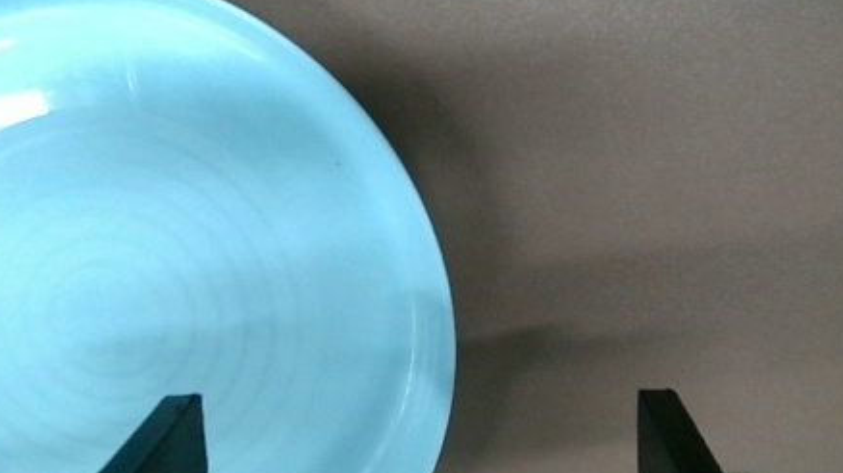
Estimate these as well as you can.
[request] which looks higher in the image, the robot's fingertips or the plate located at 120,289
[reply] The plate located at 120,289.
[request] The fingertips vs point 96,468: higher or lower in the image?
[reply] Higher.
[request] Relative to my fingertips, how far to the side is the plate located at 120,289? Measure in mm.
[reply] Left by 82 mm.
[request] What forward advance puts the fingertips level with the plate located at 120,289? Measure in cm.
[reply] ~3.6 cm.
